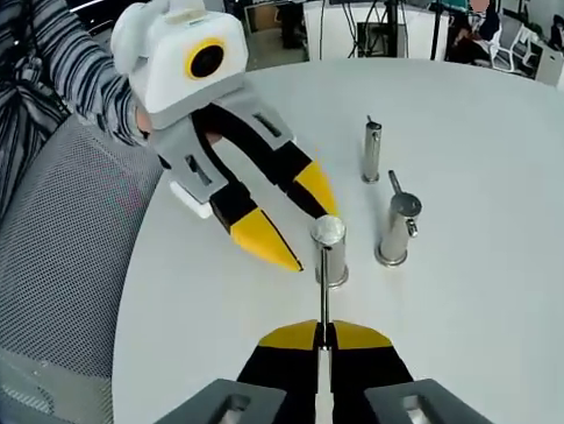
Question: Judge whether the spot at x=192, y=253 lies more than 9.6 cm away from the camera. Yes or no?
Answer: yes

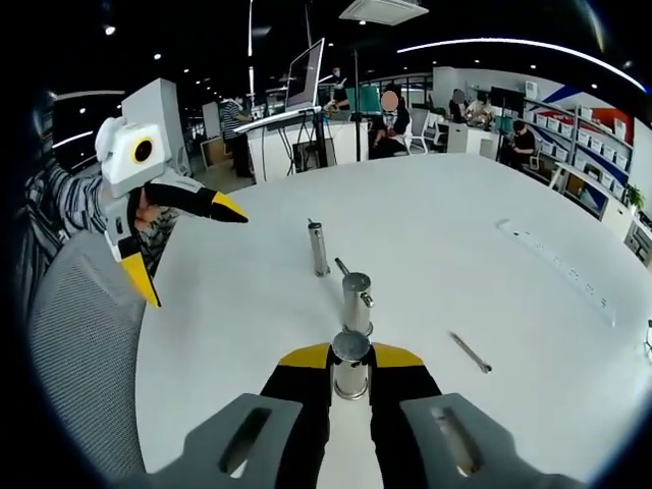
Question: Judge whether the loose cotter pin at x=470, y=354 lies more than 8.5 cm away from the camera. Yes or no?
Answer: yes

